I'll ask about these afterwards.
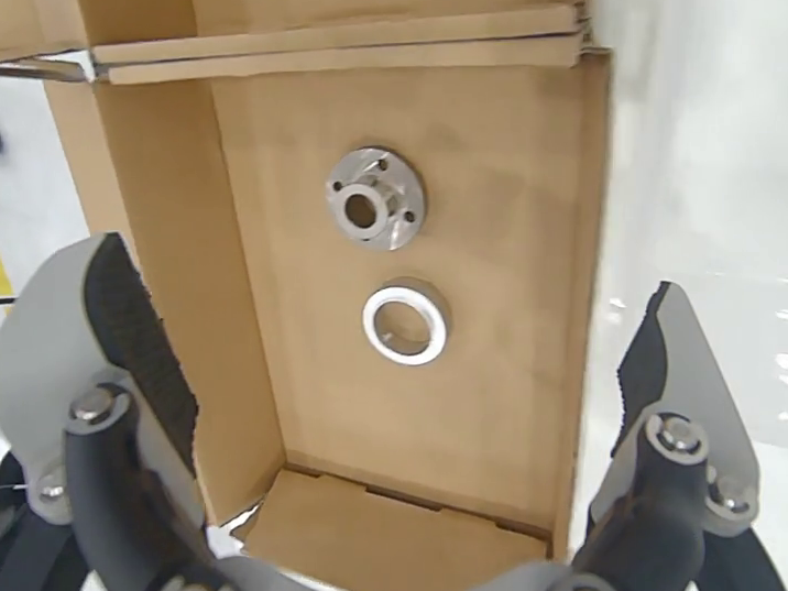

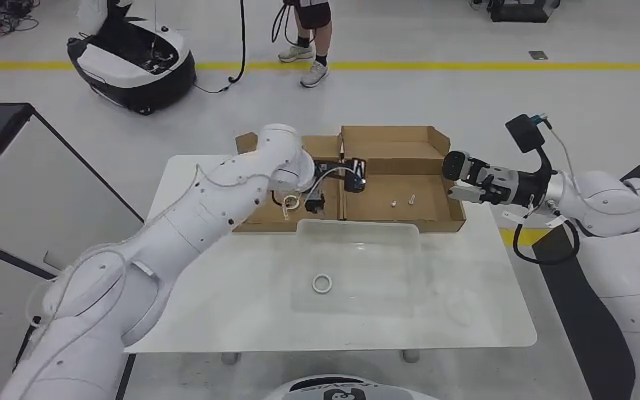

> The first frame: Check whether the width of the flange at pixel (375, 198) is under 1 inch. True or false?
false
